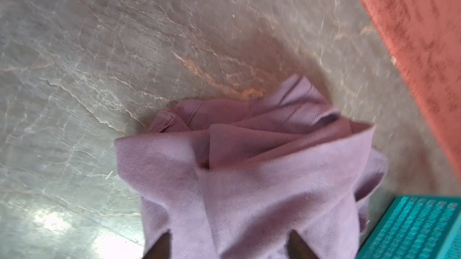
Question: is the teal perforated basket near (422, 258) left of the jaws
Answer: no

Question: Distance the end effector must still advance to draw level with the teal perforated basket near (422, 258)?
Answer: 4.2 in

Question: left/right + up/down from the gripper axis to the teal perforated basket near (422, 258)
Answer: right by 11.8 in; down by 7.6 in

